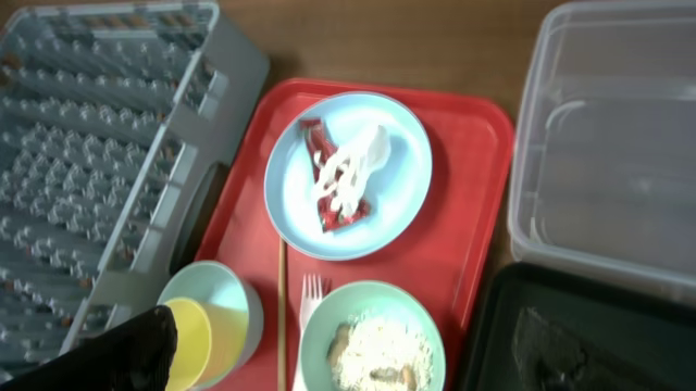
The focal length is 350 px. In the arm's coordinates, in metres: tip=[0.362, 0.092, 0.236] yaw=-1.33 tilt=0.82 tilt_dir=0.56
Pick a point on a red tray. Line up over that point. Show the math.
Red tray: pixel (429, 262)
Spot straight below the gripper: (426, 321)
Offset right in the image ≈ 0.000 m
Offset up in the image ≈ 0.051 m
Image right, in the arm's axes = (cos(yaw), sin(yaw)) = (cos(-1.33), sin(-1.33)) = (0.238, -0.971)
Image up, in the arm's axes = (-sin(yaw), cos(yaw)) = (0.971, 0.238)
Move = offset right * image right + offset up * image up = 0.000 * (0.238, -0.971) + 0.051 * (0.971, 0.238) = (0.050, 0.012) m
Target = tip + move = (0.362, 0.092) + (0.050, 0.012) = (0.412, 0.104) m
Distance to move = sqrt(0.050^2 + 0.012^2) = 0.051 m
Lined up to begin with (within 0.02 m)? 0.051 >= 0.02, so no
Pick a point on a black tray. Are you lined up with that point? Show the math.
Black tray: pixel (642, 327)
Spot straight below the gripper: (426, 321)
Offset right in the image ≈ 0.154 m
Offset up in the image ≈ -0.004 m
Image right, in the arm's axes = (cos(yaw), sin(yaw)) = (cos(-1.33), sin(-1.33)) = (0.238, -0.971)
Image up, in the arm's axes = (-sin(yaw), cos(yaw)) = (0.971, 0.238)
Move = offset right * image right + offset up * image up = 0.154 * (0.238, -0.971) + (-0.004) * (0.971, 0.238) = (0.033, -0.150) m
Target = tip + move = (0.362, 0.092) + (0.033, -0.150) = (0.395, -0.058) m
Distance to move = sqrt(0.033^2 + (-0.150)^2) = 0.154 m
Lined up (within 0.02 m)? 0.154 >= 0.02, so no
